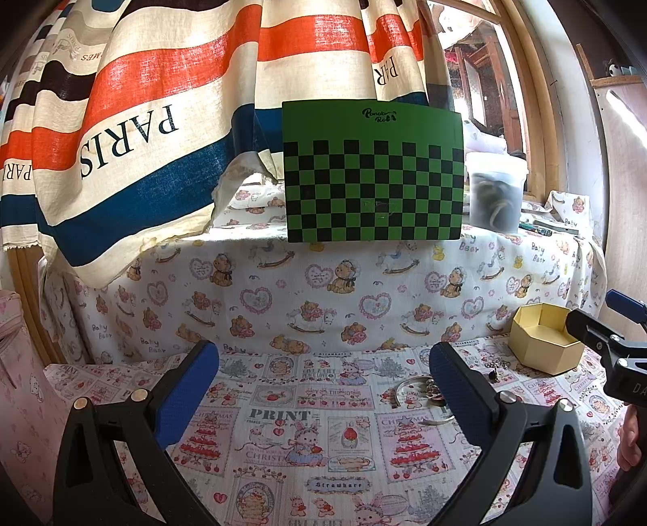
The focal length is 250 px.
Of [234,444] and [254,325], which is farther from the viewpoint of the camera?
[254,325]

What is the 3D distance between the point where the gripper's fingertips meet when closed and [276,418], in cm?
12.0

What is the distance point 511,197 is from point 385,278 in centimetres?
20.9

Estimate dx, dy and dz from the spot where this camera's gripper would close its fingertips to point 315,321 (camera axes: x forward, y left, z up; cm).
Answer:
(14.8, 0.7, -2.4)

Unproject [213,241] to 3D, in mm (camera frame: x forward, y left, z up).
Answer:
(253, 118, 31)

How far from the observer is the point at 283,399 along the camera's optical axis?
214mm

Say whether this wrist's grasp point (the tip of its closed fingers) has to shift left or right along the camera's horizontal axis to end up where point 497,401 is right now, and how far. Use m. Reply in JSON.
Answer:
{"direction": "right", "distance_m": 0.056}

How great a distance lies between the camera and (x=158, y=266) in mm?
254

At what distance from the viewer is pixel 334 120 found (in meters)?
0.188

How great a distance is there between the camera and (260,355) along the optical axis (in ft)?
0.943

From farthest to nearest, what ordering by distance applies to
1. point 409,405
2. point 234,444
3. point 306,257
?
point 306,257 > point 409,405 > point 234,444

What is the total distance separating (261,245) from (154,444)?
0.731 ft

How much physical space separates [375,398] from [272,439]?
0.344 ft

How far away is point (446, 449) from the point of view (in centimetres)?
14.5

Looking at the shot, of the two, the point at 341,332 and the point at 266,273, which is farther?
the point at 341,332

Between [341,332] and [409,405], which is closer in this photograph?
[409,405]

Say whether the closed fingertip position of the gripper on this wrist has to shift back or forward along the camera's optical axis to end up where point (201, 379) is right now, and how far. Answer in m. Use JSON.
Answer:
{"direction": "back", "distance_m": 0.045}

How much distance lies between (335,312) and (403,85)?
12.68 inches

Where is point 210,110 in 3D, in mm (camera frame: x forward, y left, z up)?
(222, 128, 184)

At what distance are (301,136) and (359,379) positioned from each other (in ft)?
0.797

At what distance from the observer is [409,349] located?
284mm

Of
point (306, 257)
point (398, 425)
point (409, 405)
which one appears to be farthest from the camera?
point (306, 257)

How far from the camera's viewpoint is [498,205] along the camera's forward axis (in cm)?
25.6

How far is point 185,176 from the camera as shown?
226 millimetres

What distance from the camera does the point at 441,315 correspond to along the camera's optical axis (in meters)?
0.279

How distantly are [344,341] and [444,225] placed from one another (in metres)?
0.173

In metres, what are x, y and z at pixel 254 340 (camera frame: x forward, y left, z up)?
(0.285, 0.082, -0.086)
